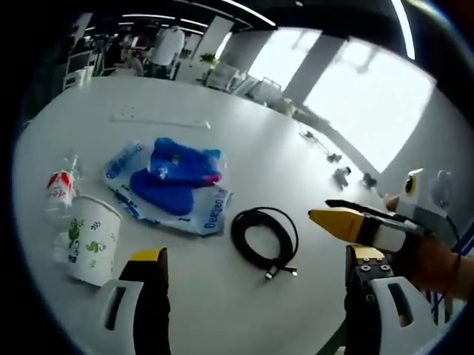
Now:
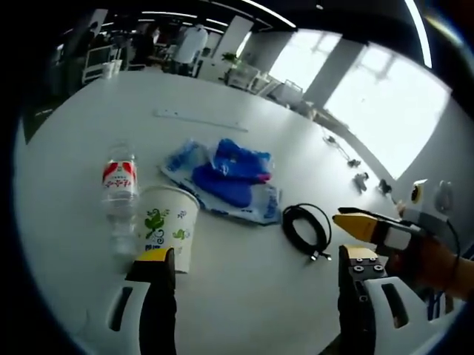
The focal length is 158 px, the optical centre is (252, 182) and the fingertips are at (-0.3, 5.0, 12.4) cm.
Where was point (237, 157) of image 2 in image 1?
[179, 158]
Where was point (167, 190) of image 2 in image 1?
[85, 200]
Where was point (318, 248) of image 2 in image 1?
[279, 261]
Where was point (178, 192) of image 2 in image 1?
[94, 202]
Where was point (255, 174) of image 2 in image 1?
[201, 175]
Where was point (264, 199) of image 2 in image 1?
[208, 204]
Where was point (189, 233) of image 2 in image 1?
[104, 245]
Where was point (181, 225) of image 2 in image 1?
[95, 237]
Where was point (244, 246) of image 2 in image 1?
[179, 261]
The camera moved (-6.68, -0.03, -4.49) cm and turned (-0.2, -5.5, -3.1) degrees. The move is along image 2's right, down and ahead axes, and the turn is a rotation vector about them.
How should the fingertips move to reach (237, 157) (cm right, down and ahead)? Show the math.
Same point in image 1: (179, 158)
Lens distortion: too large to triangulate
Estimated depth ≈ 30.3 cm
Right of the camera = (x - centre x) × depth / focal length = (237 - 252) × 30.3 / 158 = -2.9 cm
Down from the camera = (y - centre y) × depth / focal length = (157 - 182) × 30.3 / 158 = -4.8 cm
Offset = (right, down, depth) - fingertips = (-2.9, -4.8, 30.3) - (-0.3, 5.0, 12.4) = (-2.6, -9.8, 17.9) cm
Would the fingertips close on that exact spot? no
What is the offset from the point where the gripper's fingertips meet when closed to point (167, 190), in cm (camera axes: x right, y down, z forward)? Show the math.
Same point in image 1: (85, 200)
Lens distortion: too large to triangulate
Estimated depth ≈ 14.5 cm
Right of the camera ≈ -8.8 cm
Down from the camera ≈ 0.8 cm
Offset = (right, down, depth) - fingertips = (-8.8, 0.8, 14.5) - (-0.3, 5.0, 12.4) = (-8.5, -4.2, 2.1) cm
Would the fingertips close on that exact spot? no
